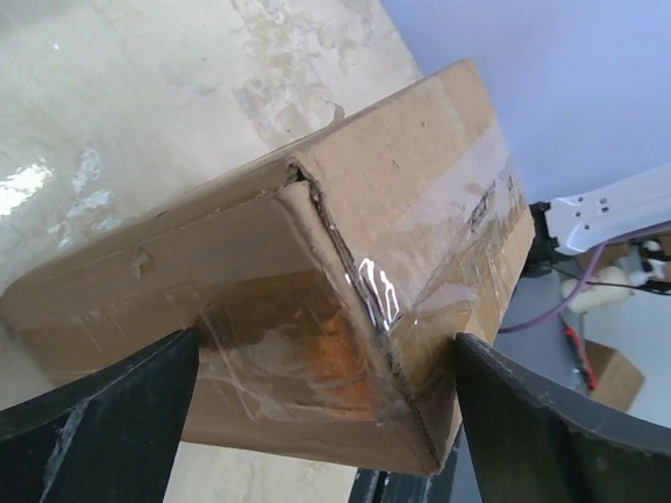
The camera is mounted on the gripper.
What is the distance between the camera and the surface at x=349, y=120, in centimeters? Depth: 13.5 cm.
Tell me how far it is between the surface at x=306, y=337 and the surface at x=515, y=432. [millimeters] My estimate is 55 mm.
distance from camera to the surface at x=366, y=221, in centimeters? 12.0 cm from the camera.
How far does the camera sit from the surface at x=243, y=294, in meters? I'd estimate 0.126 m.
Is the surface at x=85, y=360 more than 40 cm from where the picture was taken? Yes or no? No
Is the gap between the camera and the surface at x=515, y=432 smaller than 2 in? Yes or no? No
